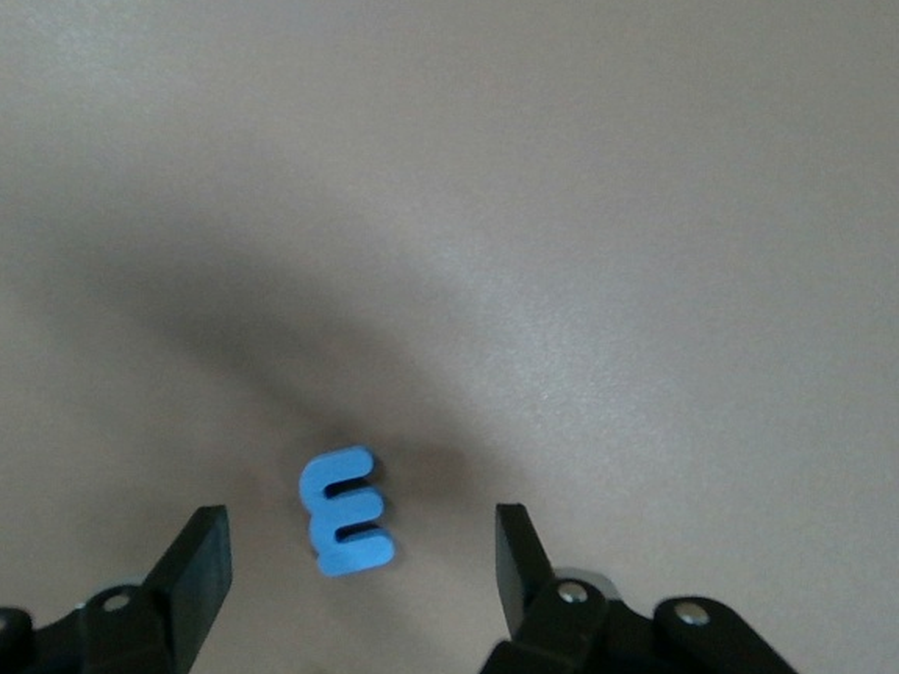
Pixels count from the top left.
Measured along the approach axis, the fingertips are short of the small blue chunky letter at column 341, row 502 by 1.9 cm.
